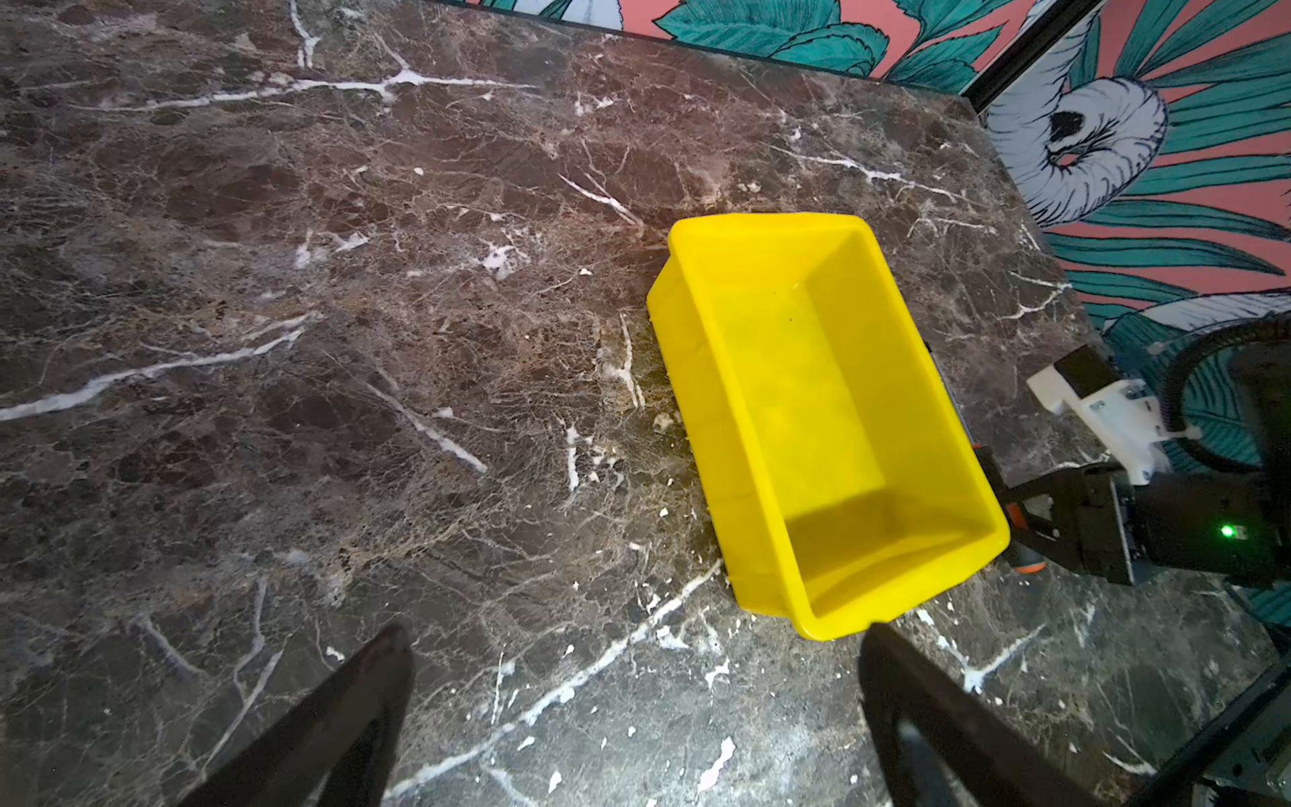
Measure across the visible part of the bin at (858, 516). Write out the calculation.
Real span ≈ 18.0 cm
Edge pixels: (693, 451), (936, 370)
Apparent span = √((936 - 693)² + (451 - 370)²) = 256 px
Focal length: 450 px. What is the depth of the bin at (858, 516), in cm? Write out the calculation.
Distance from the camera = focal length × real span / apparent span = 450 × 18.0 / 256 = 31.6 cm
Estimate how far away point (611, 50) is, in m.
0.44
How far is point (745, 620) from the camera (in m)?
0.29
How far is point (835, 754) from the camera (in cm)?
28.2
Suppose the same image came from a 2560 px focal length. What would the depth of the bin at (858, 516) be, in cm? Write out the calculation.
Distance from the camera = focal length × real span / apparent span = 2560 × 18.0 / 256 = 180.0 cm
